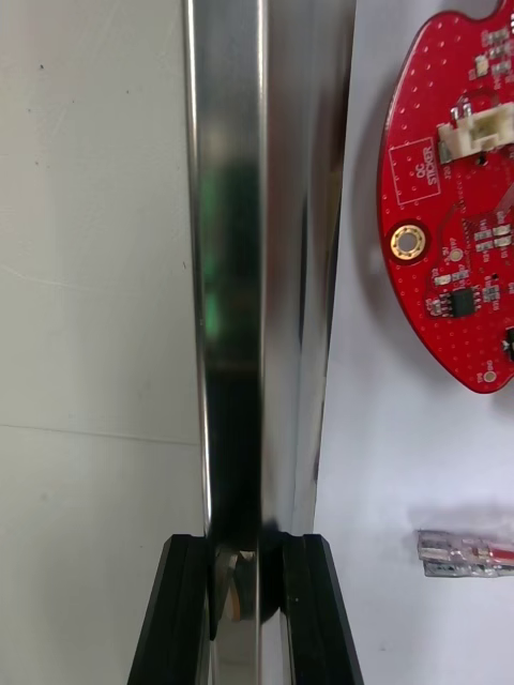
Prompt: How far back from the lens is the circuit board at (451, 215)? Reply in plain English.
Response: Around 7.2 cm.

Prompt: depth from camera for the spot at (196, 508)
Reply in plain English.
Response: Close to 12.3 cm.

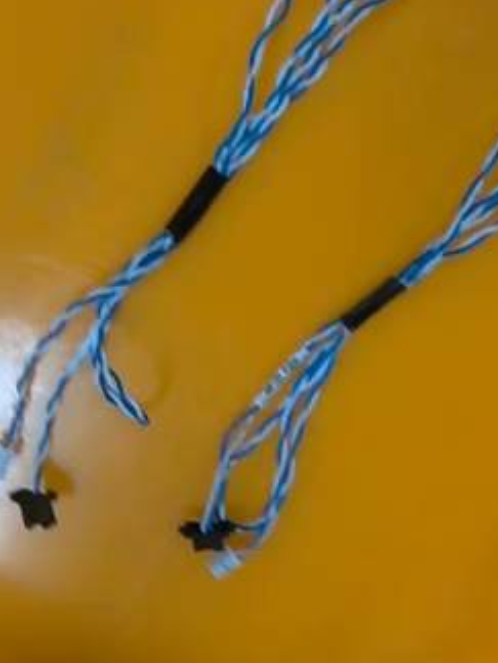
Prompt: How far back from the lens is the spot at (437, 395)? Reply in plain English.
Response: Around 21.8 cm.

Prompt: depth from camera for the spot at (218, 109)
Reply in plain English.
Response: Close to 19.8 cm.

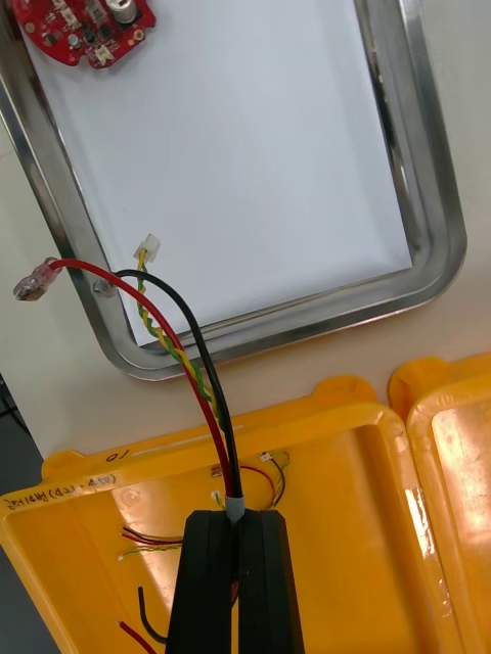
Prompt: How far back from the lens is the metal tray at (435, 214)? Reply in plain English.
Response: Around 25.7 cm.

Prompt: depth from camera for the circuit board at (88, 31)
Reply in plain English.
Response: Close to 25.1 cm.

